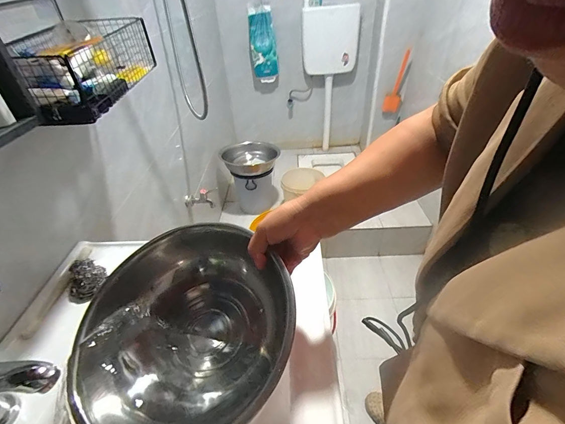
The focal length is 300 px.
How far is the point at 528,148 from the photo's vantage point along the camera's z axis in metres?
0.184

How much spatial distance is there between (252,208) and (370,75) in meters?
1.287

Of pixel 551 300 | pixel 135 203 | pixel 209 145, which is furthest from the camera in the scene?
pixel 209 145

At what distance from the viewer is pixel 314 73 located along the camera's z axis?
2.056 m

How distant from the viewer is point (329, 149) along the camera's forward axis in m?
2.417

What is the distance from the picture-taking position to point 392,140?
39.0 cm

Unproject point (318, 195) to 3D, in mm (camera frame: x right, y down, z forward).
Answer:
(44, -20, 369)

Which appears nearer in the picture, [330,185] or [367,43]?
[330,185]

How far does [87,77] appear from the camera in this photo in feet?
1.528

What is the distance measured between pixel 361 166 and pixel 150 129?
98.9cm

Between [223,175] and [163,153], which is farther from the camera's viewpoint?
[223,175]

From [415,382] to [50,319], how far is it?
519 mm

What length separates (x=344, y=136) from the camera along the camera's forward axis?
2.374 meters

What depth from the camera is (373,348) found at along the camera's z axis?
1.251 metres

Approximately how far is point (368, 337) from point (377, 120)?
1.411m

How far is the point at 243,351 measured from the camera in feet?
1.244

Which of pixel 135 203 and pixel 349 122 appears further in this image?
pixel 349 122

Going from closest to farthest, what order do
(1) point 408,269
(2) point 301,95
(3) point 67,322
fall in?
(3) point 67,322 < (1) point 408,269 < (2) point 301,95

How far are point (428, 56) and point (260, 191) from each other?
4.170ft

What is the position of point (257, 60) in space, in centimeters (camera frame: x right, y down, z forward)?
(-17.2, -102.2, 203.3)

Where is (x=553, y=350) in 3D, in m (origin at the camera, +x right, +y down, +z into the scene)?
(0.105, 0.054, 0.116)

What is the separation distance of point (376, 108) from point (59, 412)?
2086mm

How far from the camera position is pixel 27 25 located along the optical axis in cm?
49.3
